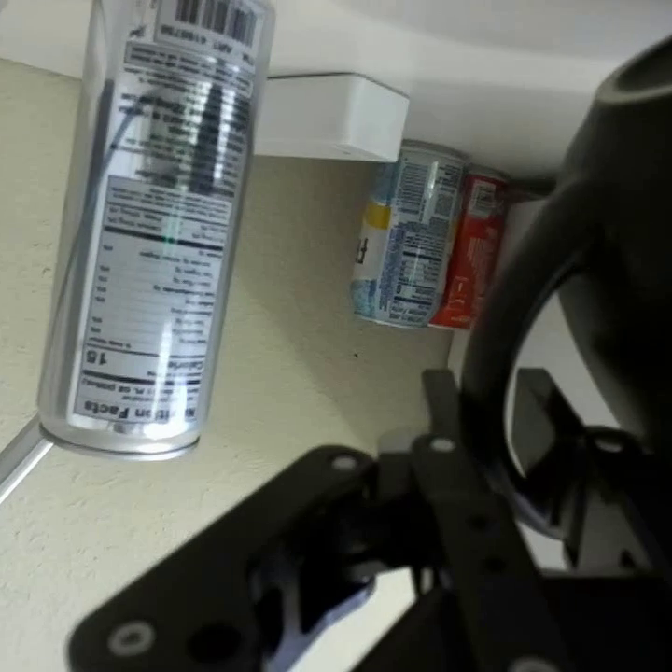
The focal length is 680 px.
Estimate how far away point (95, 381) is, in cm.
20.9
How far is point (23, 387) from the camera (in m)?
0.487
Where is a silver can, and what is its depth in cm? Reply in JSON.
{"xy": [175, 76], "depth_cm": 20.0}
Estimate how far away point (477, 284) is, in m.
0.505
